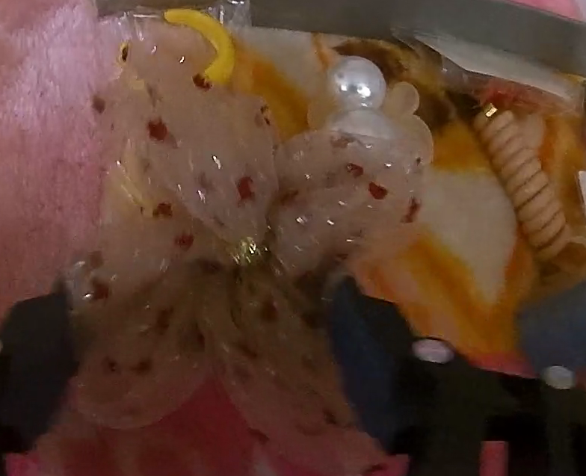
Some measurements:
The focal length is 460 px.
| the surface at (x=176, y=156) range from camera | 9.3 cm |
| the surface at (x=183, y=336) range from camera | 10.0 cm |
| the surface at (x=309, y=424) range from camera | 9.9 cm |
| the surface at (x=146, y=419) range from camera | 10.6 cm |
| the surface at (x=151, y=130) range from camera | 9.3 cm |
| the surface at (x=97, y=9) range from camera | 14.4 cm |
